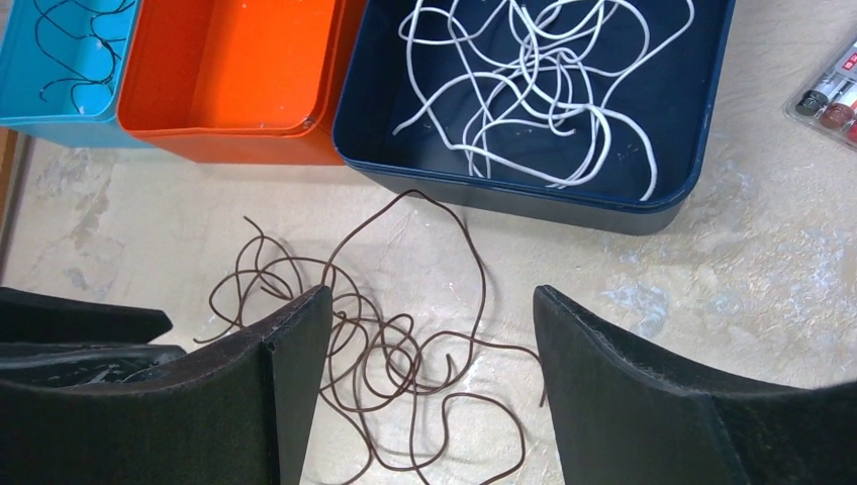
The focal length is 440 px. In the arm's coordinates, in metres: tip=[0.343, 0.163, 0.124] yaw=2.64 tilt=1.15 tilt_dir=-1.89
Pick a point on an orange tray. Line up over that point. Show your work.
Orange tray: at (236, 63)
Spot straight below the gripper: (509, 315)
Offset right in the picture ≈ -0.218 m
Offset up in the picture ≈ 0.214 m
Picture right, in the arm's axes = (cos(yaw), sin(yaw)) = (cos(2.64), sin(2.64)) = (-0.877, 0.481)
Picture up, in the arm's axes = (-sin(yaw), cos(yaw)) = (-0.481, -0.877)
Move = offset right · picture right + offset up · picture up = -0.218 · (-0.877, 0.481) + 0.214 · (-0.481, -0.877) = (0.088, -0.293) m
New position = tip + move = (0.343, 0.163) + (0.088, -0.293) = (0.431, -0.130) m
Length of the move = √(0.088² + (-0.293)²) = 0.306 m
Lined up already (within 0.02 m)? 0.306 ≥ 0.02, so no
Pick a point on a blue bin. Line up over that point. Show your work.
Blue bin: at (665, 96)
Spot straight below the gripper: (509, 315)
Offset right in the picture ≈ 0.092 m
Offset up in the picture ≈ 0.114 m
Picture right, in the arm's axes = (cos(yaw), sin(yaw)) = (cos(2.64), sin(2.64)) = (-0.877, 0.481)
Picture up, in the arm's axes = (-sin(yaw), cos(yaw)) = (-0.481, -0.877)
Move = offset right · picture right + offset up · picture up = 0.092 · (-0.877, 0.481) + 0.114 · (-0.481, -0.877) = (-0.136, -0.056) m
New position = tip + move = (0.343, 0.163) + (-0.136, -0.056) = (0.207, 0.107) m
Length of the move = √((-0.136)² + (-0.056)²) = 0.147 m
Lined up already (within 0.02 m)? 0.147 ≥ 0.02, so no
